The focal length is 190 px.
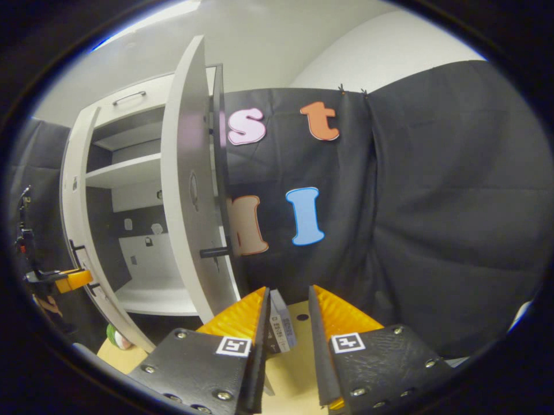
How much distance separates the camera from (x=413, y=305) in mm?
374

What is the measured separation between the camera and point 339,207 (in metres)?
0.52

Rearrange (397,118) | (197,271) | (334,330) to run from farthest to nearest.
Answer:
(397,118)
(197,271)
(334,330)

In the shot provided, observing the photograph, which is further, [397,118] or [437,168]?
[397,118]

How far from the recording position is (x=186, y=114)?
100 mm

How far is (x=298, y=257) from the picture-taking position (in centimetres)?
52.4

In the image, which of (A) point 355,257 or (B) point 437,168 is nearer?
(B) point 437,168

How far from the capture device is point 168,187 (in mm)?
85

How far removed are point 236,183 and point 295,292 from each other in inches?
16.43

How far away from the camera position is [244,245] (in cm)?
50.1

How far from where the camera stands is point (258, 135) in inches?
21.01

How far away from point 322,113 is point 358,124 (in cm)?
12.9

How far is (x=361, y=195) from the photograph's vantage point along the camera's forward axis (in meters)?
0.52

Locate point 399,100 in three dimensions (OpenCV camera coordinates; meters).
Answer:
(0.398, -0.409, 0.419)

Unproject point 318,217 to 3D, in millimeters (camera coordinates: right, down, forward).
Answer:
(119, 32, 521)

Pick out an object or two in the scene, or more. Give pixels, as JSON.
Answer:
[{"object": "bright ceiling strip", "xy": [169, 14]}]

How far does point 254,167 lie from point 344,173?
0.864 feet

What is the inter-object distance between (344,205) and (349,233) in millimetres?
99
